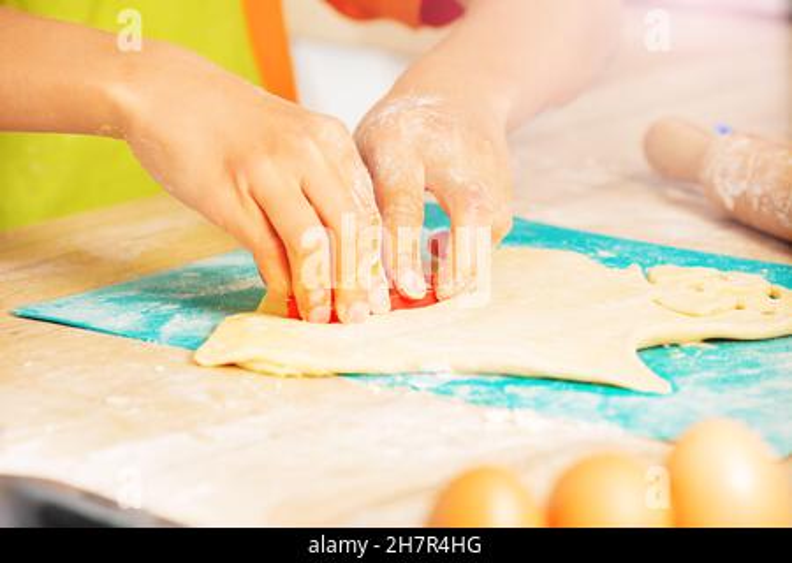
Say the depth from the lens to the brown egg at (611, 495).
0.747 meters.

